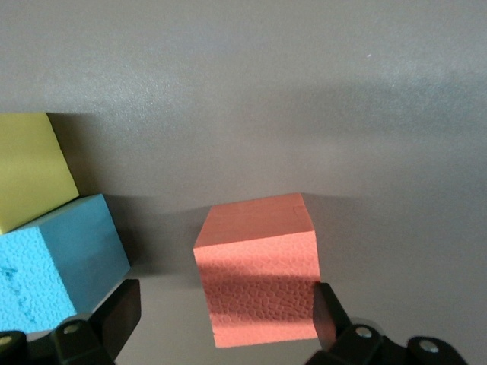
Prompt: My fingers vs the light blue block near (62, 265): how far apart, left to right? A rough figure will do.
Response: 9 cm left.

Prompt: Looking at the gripper, is the orange block near (259, 265) off to its left or its right?
Response: Right.

Prompt: From the wrist camera's point of view, how high or low is the light blue block near (62, 265) relative to the gripper's aim? A rough figure will do.
Response: 2 cm up.

